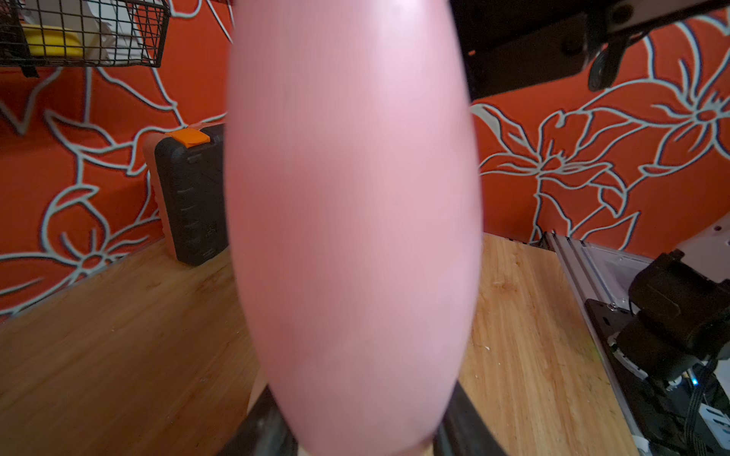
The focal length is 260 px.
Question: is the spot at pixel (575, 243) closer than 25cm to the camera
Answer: Nope.

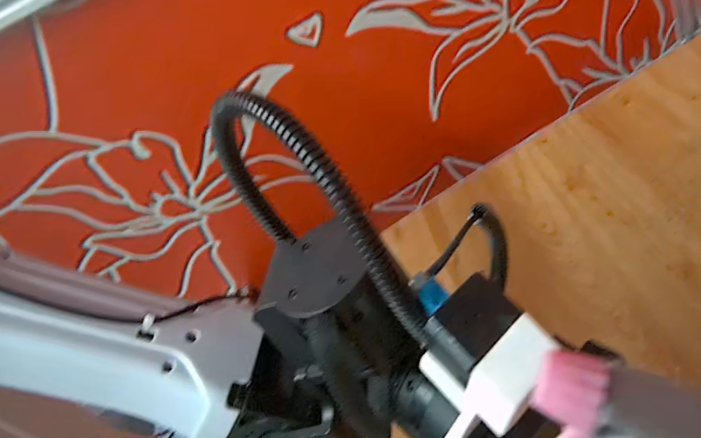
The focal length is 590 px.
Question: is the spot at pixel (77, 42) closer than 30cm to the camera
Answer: Nope.

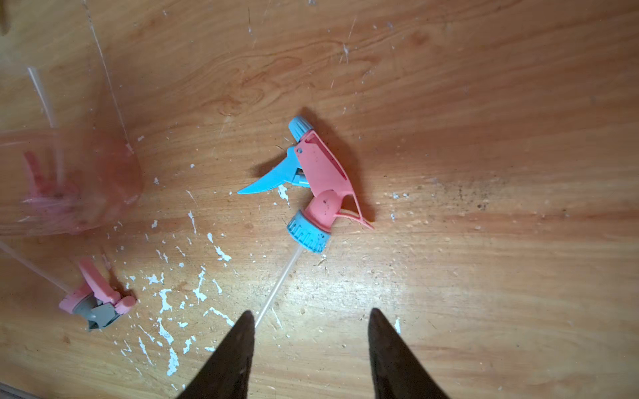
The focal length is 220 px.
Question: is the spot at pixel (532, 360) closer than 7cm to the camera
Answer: Nope.

